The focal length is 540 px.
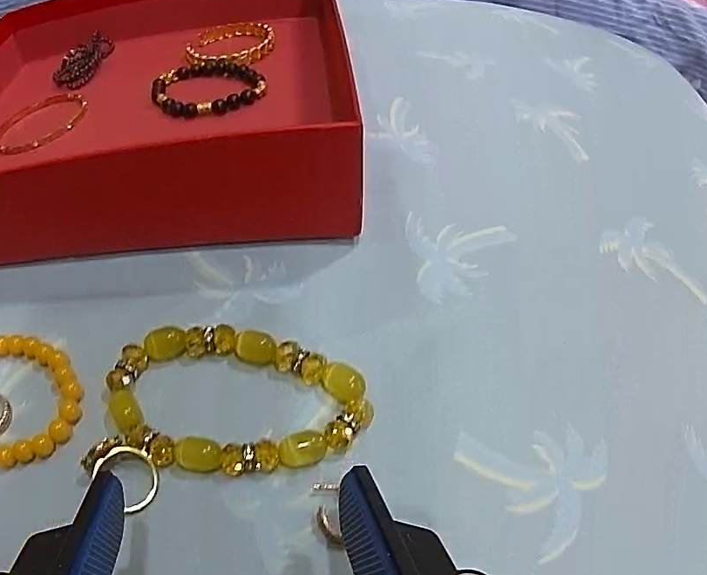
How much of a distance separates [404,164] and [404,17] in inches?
7.32

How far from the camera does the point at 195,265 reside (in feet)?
0.652

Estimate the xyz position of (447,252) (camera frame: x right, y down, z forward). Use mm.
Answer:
(36, -14, 205)

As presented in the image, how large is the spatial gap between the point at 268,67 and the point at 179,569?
0.898ft

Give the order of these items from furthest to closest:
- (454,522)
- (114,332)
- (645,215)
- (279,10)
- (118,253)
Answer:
(279,10), (645,215), (118,253), (114,332), (454,522)

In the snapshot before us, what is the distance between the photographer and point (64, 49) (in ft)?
1.125

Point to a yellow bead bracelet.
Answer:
(236, 458)

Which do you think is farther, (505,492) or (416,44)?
(416,44)

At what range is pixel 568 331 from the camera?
0.184m

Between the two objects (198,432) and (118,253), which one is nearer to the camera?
(198,432)

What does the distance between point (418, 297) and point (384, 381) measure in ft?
0.119

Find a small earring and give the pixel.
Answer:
[325,523]

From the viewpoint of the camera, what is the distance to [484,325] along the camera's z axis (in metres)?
0.185

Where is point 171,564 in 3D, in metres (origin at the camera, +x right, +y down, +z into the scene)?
(-0.048, 0.077, 0.130)

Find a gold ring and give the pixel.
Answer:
[132,480]

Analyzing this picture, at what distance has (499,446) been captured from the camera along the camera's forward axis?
0.156 m

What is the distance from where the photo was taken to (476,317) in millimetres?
187

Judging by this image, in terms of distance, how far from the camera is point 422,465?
0.499 ft

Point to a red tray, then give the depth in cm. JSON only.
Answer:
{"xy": [140, 192], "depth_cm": 17.8}

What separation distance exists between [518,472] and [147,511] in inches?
4.37

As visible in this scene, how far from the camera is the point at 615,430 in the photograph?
16.0 centimetres
